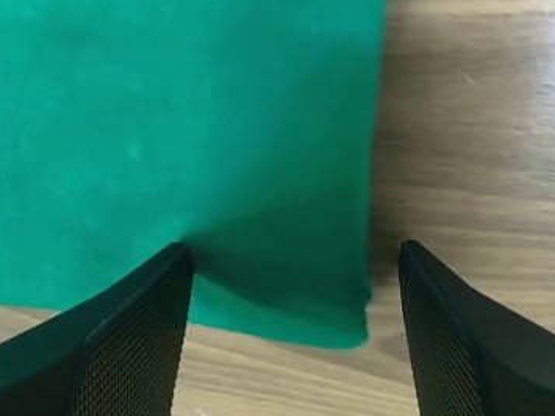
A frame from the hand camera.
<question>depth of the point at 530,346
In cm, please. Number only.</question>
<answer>8.4</answer>
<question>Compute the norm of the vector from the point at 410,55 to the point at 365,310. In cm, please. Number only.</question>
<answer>6.7</answer>
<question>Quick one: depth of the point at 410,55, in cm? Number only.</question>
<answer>12.3</answer>
